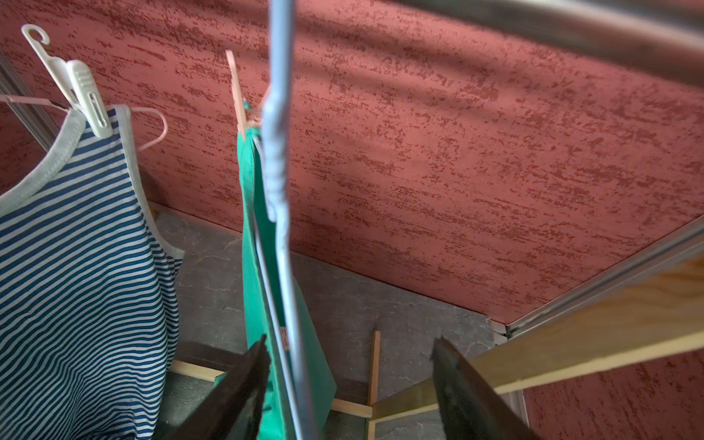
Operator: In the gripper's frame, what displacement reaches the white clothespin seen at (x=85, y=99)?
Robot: 21.1 cm to the left / 7.8 cm up / 15.0 cm forward.
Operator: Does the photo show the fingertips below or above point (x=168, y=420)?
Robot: Above.
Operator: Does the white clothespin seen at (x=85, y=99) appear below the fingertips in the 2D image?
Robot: No.
